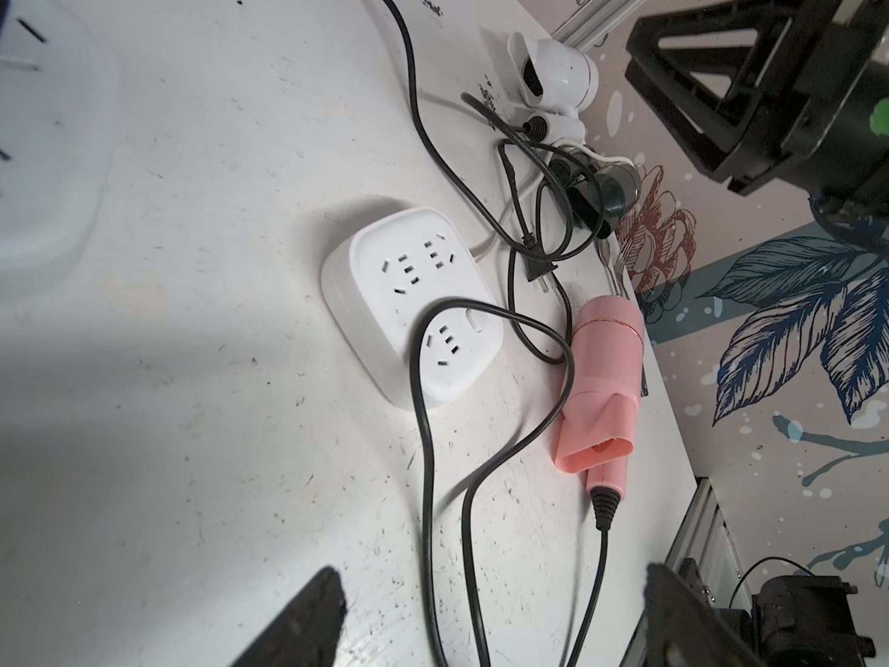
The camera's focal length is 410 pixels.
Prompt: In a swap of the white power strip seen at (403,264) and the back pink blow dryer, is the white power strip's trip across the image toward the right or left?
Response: right

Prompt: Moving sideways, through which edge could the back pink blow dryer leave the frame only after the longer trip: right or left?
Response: left

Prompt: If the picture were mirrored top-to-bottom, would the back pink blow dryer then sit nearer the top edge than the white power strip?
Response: yes

